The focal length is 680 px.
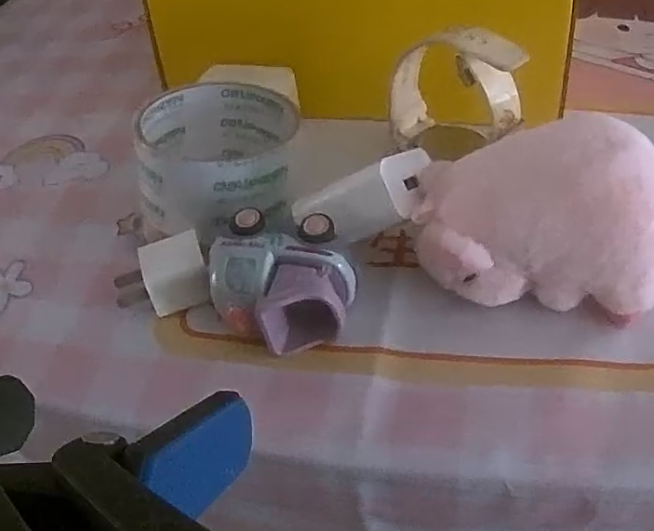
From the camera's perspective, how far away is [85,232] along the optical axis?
0.36 meters

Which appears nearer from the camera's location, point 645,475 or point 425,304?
point 645,475

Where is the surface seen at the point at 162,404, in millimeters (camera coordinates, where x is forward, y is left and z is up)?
(279, 69, -57)

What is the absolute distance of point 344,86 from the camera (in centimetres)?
38.6

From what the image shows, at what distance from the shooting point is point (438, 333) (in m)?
0.29

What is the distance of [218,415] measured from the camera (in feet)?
0.40

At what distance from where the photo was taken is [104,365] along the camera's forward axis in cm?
29.6

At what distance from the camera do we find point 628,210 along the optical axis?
23.9 centimetres

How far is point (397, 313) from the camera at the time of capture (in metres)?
0.30

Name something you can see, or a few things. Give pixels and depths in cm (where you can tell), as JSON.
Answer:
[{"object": "looped cream strap", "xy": [457, 88]}, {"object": "white adapter", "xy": [368, 195], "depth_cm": 27.8}, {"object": "box wall", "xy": [364, 5], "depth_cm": 34.7}]

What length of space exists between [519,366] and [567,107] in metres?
0.20

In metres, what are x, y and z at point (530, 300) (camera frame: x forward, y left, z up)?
(0.292, -0.088, -0.016)

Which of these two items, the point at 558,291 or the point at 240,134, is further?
the point at 240,134

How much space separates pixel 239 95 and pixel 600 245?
0.678ft

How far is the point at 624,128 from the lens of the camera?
0.839 feet

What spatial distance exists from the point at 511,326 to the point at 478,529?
8.7cm

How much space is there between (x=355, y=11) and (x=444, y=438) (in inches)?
8.78
